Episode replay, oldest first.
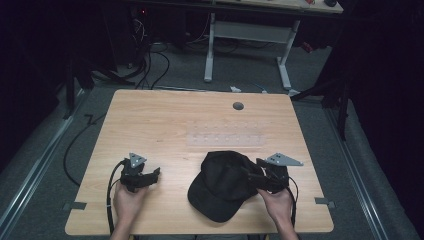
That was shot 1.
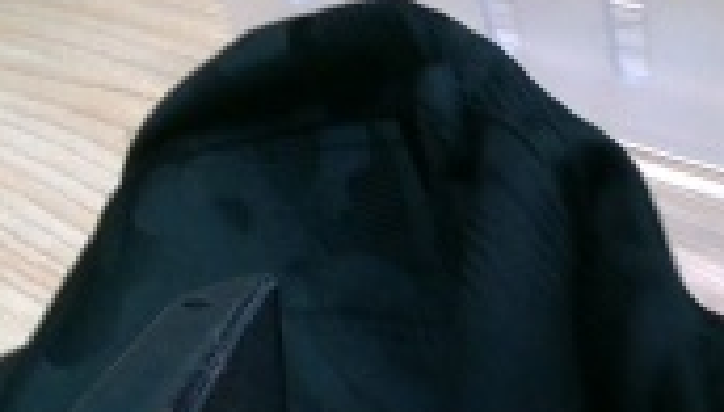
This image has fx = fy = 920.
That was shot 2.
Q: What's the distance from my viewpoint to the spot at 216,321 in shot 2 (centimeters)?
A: 9.1cm
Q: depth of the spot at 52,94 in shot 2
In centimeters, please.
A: 34.9cm
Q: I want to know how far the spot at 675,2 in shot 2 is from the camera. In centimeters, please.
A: 21.8cm
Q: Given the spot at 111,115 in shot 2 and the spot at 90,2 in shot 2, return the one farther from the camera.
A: the spot at 90,2 in shot 2
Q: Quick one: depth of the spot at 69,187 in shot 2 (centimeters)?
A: 30.9cm
